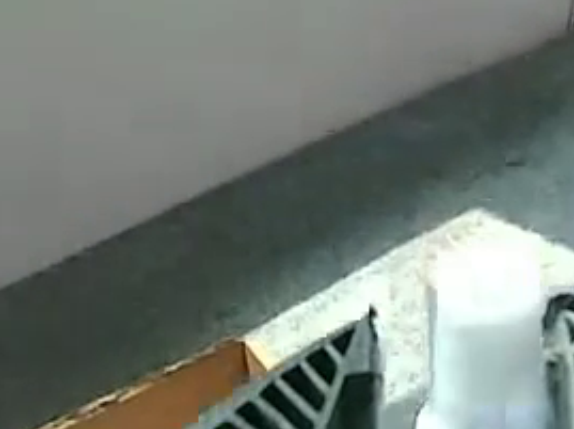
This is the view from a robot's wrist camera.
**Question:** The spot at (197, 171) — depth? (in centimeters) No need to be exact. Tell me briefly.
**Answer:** Along the camera's viewing axis, the spot at (197, 171) is 59 centimeters out.

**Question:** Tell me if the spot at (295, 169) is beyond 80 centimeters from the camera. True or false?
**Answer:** false

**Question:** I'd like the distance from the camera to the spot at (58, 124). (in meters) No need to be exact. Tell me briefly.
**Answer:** From the lens, the spot at (58, 124) is about 0.52 meters away.

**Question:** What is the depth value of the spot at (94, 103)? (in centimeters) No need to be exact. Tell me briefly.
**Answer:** From where the picture was taken, the spot at (94, 103) is about 52 centimeters away.

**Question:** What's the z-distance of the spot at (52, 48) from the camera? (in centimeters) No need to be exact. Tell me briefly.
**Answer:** From the viewpoint of this photo, the spot at (52, 48) is 50 centimeters away.

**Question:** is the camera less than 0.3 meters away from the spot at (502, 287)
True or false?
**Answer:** true

